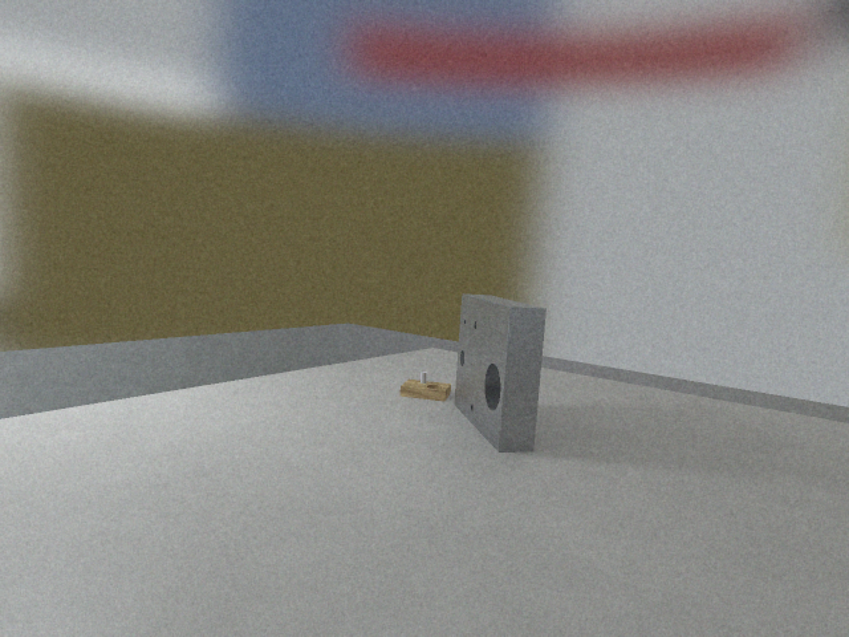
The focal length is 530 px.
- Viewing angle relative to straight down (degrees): 84°
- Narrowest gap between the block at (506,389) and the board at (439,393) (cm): 2 cm
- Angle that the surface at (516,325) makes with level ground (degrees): 90°
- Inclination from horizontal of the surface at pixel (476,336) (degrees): 90°
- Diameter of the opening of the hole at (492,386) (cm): 5 cm
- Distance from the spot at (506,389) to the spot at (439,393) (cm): 20 cm
